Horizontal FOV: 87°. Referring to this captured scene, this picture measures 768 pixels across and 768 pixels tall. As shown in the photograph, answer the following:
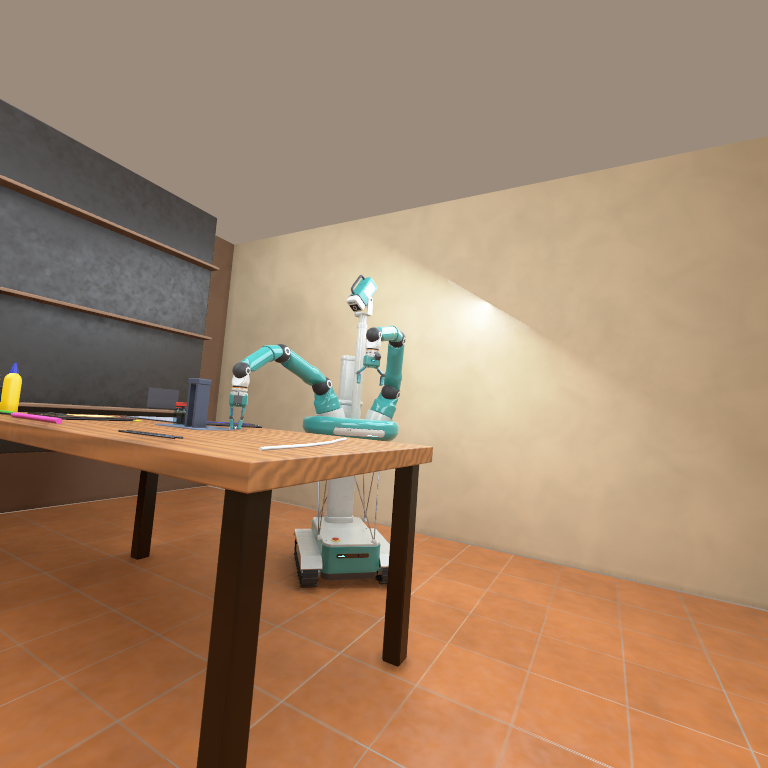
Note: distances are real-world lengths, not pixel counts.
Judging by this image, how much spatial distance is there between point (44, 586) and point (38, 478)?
5.189 feet

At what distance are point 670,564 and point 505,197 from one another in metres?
2.641

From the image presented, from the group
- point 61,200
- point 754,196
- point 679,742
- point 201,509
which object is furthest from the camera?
point 201,509

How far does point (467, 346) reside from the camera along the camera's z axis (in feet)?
9.972

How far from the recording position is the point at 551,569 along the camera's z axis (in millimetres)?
2472

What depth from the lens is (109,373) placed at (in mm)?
2310

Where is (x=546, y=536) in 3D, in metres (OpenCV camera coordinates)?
(1.067, 1.001, 2.644)

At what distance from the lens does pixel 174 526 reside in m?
2.771

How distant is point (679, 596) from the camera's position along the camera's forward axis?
7.212 feet

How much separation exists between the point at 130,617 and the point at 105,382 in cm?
130.7

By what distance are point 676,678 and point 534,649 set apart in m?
0.481

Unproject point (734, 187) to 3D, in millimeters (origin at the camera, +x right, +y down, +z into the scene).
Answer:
(2054, -1152, 2361)

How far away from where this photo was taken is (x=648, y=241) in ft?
8.340

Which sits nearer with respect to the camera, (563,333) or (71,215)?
(71,215)

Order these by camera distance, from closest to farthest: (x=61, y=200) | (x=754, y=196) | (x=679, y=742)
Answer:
(x=679, y=742), (x=61, y=200), (x=754, y=196)

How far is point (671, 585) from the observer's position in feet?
7.569

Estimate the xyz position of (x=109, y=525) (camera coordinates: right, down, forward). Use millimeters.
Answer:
(-1833, 945, 2690)

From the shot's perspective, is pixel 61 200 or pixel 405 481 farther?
pixel 61 200

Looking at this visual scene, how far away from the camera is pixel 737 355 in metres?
2.274

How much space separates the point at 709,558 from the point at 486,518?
1242 millimetres

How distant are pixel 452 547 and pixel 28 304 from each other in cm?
279.4

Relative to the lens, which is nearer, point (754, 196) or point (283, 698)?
point (283, 698)

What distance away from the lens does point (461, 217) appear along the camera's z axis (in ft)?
10.414
